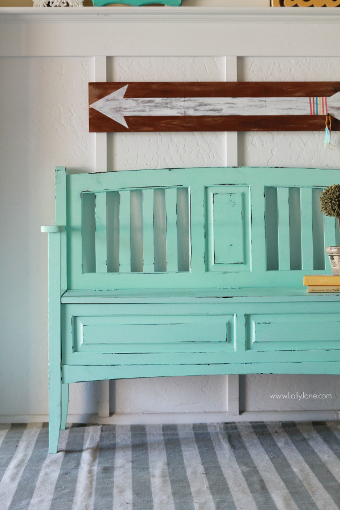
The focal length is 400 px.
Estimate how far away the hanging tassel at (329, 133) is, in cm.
189.5
